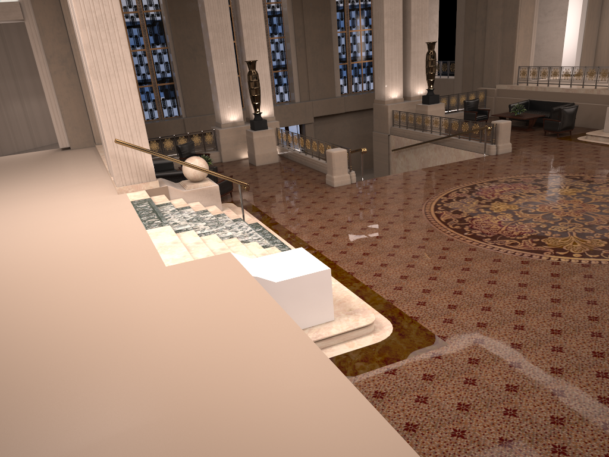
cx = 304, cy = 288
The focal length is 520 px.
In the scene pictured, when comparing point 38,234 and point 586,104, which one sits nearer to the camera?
point 38,234

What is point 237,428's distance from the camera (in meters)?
3.33

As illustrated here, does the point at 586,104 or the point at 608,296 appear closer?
the point at 608,296

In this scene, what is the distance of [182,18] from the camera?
67.1ft

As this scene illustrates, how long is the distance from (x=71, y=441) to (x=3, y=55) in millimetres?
20779

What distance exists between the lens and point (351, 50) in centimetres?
2431

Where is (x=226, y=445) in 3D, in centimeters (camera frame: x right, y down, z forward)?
(-48, 96, 319)

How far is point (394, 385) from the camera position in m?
5.19

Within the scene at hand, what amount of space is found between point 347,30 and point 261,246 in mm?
19349

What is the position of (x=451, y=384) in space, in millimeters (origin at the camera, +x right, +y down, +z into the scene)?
(1442, 934, 5134)

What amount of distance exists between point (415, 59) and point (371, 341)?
14755mm

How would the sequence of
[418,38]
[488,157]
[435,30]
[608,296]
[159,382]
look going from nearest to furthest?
[159,382]
[608,296]
[488,157]
[418,38]
[435,30]

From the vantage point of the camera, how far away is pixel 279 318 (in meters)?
4.62

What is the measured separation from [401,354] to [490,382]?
0.98 metres

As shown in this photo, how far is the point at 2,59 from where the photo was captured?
19217 millimetres

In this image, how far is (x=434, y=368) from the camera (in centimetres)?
540

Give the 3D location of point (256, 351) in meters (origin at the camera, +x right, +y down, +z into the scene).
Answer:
(-0.38, 0.50, 4.15)

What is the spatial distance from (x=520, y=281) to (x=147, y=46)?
19.2 m

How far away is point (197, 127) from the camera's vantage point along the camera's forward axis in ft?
71.7

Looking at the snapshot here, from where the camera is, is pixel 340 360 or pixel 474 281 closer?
pixel 340 360

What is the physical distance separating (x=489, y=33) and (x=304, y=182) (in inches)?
445

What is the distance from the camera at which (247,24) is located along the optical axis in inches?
599

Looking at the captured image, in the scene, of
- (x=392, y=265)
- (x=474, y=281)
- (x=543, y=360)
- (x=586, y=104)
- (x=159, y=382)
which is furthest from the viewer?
(x=586, y=104)
